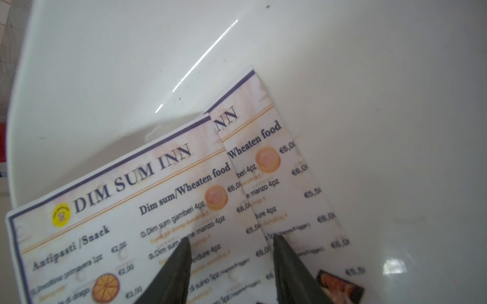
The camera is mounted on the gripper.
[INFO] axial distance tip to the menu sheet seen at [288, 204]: 0.6 cm
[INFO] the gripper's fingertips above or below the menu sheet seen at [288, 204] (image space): below
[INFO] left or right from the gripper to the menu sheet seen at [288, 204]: right
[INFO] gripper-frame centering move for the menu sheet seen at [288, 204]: right by 2.8 cm, up by 2.3 cm
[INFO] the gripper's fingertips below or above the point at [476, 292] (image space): above
